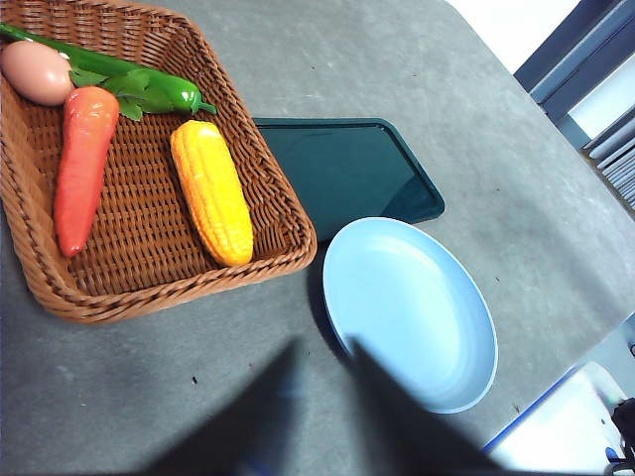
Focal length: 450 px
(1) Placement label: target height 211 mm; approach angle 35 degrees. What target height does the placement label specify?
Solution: The placement label specifies a target height of 211 mm.
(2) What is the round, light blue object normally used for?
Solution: Serving food
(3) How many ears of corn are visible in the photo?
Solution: One
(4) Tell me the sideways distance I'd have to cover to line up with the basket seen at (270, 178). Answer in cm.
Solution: left: 4.8
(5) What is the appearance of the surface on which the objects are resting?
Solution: A plain grey tabletop
